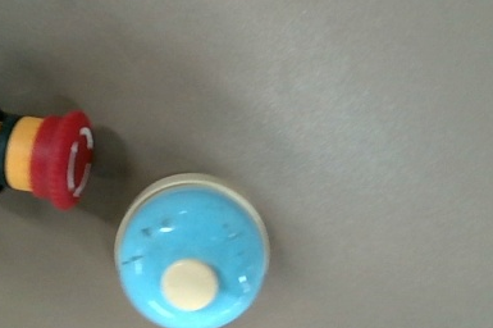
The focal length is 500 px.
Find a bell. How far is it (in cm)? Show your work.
Position in the image: (192, 269)
Edge pixels: (115, 253), (268, 253)
Size in pixels = 268 − 115 = 153 px
True size ≈ 6.0 cm
Depth = focal length × true size ÷ size in pixels = 500 × 6.0 ÷ 153 = 19.6 cm
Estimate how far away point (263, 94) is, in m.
0.21
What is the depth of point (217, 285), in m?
0.18
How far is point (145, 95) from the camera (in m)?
0.21
